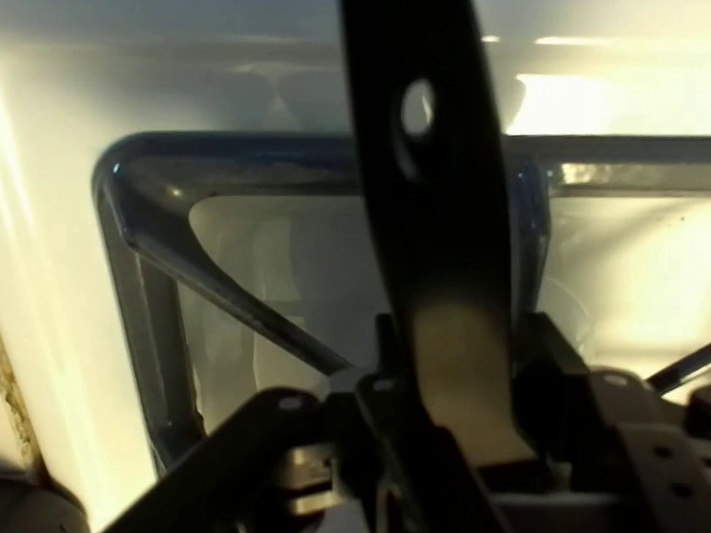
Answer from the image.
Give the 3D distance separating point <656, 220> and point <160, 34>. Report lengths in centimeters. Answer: Roughly 18.0 cm in a straight line.
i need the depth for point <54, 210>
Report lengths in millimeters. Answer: Point <54, 210> sits about 200 mm away.
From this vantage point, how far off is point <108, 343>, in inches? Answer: Around 9.0 in.
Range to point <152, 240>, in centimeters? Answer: Somewhere near 18.0 cm.
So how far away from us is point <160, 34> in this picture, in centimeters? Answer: Estimated at 16.8 cm.
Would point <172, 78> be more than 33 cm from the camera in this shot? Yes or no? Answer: no
